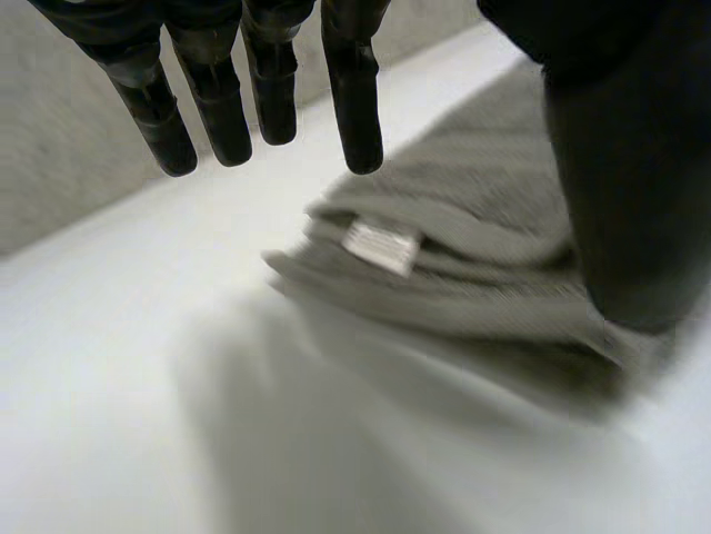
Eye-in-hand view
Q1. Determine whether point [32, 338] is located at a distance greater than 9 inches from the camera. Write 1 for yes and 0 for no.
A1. 1

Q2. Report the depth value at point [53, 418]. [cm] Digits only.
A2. 31.6

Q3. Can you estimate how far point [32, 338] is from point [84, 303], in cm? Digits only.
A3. 5.2

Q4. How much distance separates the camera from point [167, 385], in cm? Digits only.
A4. 31.6

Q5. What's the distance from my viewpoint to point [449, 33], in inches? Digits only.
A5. 34.2

